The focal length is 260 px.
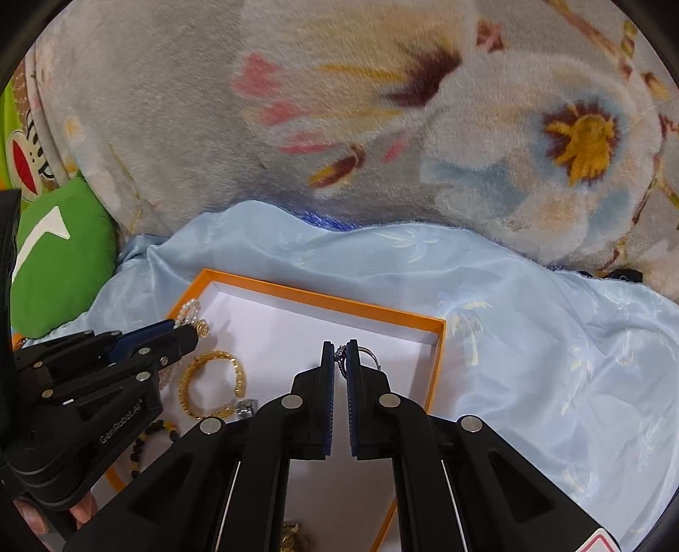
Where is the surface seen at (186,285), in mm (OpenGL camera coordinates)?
(-168, 0, -249)

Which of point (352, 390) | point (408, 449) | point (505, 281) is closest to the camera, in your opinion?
point (408, 449)

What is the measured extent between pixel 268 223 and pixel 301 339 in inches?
3.75

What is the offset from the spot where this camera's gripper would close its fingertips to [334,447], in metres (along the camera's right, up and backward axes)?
(-0.005, -0.060, -0.006)

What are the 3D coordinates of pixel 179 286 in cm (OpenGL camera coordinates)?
(-17.6, -0.1, -24.8)

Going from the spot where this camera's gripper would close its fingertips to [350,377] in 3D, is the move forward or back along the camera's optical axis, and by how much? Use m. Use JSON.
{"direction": "back", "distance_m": 0.034}

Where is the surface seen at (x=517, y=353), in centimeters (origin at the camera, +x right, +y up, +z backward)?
(11.3, -4.4, -13.7)

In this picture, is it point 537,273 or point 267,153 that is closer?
point 537,273

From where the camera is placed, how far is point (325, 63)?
12.4 cm

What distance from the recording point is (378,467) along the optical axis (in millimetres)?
123

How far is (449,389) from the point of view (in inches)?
5.67

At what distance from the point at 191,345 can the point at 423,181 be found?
204mm

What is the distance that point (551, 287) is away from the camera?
143 millimetres

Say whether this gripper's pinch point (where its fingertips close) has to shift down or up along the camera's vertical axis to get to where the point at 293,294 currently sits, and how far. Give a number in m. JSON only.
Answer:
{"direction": "up", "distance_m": 0.030}

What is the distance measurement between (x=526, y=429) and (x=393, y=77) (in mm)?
234

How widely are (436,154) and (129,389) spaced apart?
22.4 cm

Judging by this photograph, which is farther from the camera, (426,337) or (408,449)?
(426,337)

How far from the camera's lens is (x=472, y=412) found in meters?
0.134

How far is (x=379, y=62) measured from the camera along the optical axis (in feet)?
0.386

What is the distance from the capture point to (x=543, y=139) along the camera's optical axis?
115mm

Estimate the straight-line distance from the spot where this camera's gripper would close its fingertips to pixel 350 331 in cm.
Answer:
5.7

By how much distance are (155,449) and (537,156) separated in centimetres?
35.4

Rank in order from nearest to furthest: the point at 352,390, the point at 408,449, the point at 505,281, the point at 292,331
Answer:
the point at 408,449 < the point at 352,390 < the point at 505,281 < the point at 292,331

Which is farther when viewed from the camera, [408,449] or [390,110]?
[390,110]

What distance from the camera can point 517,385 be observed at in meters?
0.129

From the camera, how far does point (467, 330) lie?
155mm

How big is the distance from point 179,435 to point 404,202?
25.8 centimetres
